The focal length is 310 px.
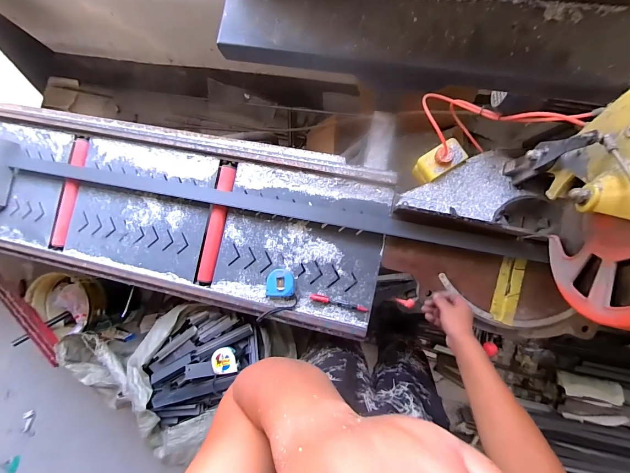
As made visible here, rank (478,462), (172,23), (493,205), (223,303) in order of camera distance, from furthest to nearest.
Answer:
(172,23) > (223,303) > (493,205) > (478,462)

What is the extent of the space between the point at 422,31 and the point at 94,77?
180.4 centimetres

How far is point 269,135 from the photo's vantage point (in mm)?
1223

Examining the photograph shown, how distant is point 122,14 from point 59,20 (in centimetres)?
30.7

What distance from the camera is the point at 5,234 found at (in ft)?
2.965

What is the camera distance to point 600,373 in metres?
1.214

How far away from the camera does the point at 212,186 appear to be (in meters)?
0.817

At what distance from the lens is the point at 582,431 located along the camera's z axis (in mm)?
1192

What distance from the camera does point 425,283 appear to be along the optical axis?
0.729m

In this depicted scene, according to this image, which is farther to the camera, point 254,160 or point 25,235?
point 25,235

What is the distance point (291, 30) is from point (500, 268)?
2.163 feet

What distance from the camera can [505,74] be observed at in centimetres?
27.6

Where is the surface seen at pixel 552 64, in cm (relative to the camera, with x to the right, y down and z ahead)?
(19.9, -14.4, 26.0)

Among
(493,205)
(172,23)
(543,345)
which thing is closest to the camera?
(493,205)

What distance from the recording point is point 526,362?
1.316 metres

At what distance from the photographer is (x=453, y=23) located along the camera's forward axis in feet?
0.881

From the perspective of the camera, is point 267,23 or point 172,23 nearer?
point 267,23

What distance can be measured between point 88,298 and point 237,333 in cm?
80.9

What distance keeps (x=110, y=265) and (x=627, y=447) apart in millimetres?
1904

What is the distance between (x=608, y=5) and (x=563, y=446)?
1.650 metres

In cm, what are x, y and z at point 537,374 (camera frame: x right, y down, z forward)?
(92.6, 57.2, 129.3)

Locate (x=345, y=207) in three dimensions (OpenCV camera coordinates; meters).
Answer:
(0.075, -0.070, 0.760)

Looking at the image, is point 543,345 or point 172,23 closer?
point 172,23
